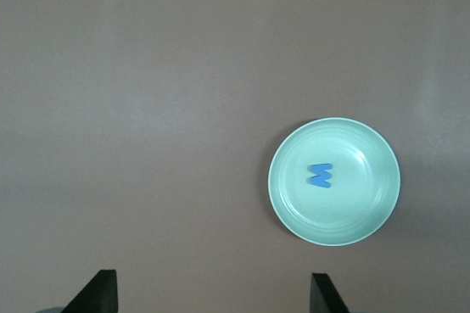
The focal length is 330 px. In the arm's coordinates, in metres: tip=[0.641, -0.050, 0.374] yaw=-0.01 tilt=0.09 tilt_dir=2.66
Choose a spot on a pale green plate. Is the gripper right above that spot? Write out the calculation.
Pale green plate: at (335, 173)
Where the gripper would land: (246, 191)
Error right in the picture ≈ 0.142 m
Error up in the picture ≈ 0.028 m
Picture right, in the arm's axes = (cos(yaw), sin(yaw)) = (cos(-0.01), sin(-0.01)) = (1.000, -0.010)
Picture up, in the arm's axes = (-sin(yaw), cos(yaw)) = (0.010, 1.000)
Move = error right × picture right + error up × picture up = 0.142 × (1.000, -0.010) + 0.028 × (0.010, 1.000) = (0.142, 0.027) m
Target = tip + move = (0.641, -0.050) + (0.142, 0.027) = (0.783, -0.023) m
Distance to move = √(0.142² + 0.027²) = 0.145 m
Lined up (within 0.02 m)? 0.145 ≥ 0.02, so no
